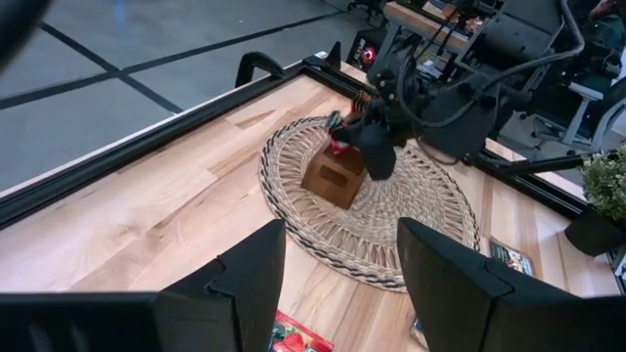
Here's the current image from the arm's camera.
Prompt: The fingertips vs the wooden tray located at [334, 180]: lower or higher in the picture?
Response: In the picture, the fingertips appear lower than the wooden tray located at [334, 180].

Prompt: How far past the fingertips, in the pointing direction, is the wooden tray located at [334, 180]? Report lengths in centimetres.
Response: I'd say 31.9 centimetres.

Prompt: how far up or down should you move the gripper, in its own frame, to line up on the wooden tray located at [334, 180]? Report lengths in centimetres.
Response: Go 9.8 centimetres down.

